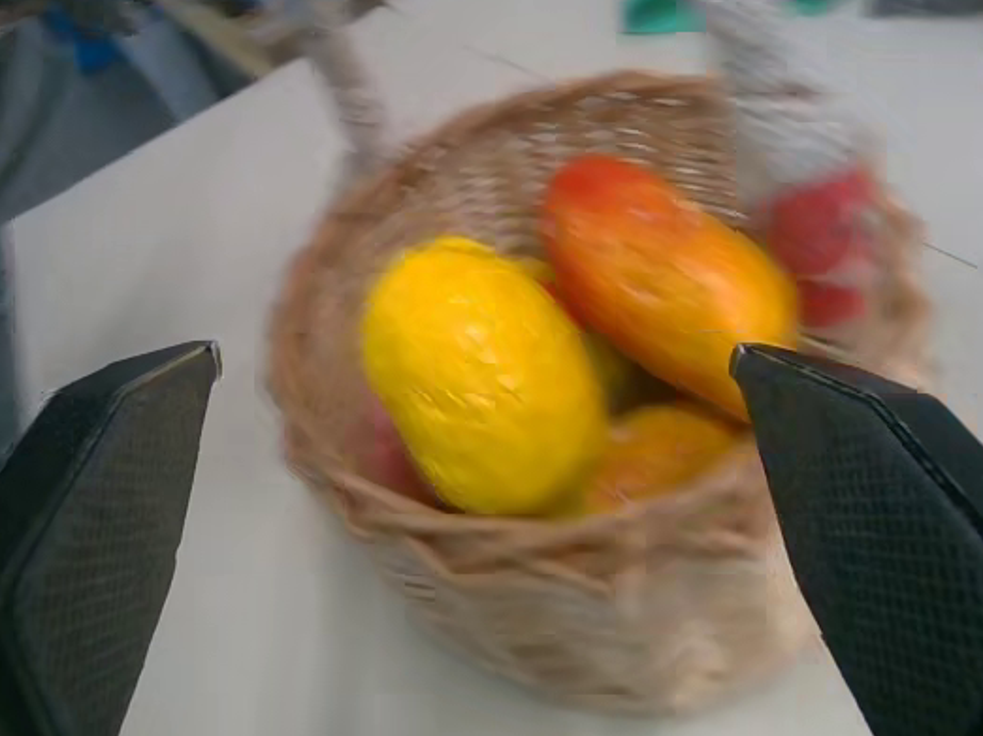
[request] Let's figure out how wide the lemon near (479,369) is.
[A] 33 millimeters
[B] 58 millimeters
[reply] B
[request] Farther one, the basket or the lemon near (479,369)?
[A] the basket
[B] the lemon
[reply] B
